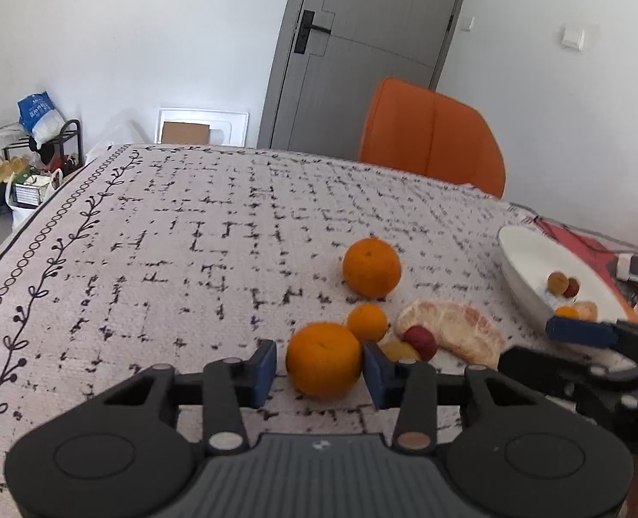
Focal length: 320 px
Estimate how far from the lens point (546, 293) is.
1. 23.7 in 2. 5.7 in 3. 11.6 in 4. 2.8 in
3
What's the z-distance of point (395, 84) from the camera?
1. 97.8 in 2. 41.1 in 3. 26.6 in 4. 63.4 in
3
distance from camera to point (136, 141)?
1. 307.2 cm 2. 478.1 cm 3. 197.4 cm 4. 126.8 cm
4
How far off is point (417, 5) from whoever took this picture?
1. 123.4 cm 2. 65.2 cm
1
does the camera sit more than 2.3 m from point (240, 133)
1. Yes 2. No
2
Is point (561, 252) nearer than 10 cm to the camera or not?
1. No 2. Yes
1
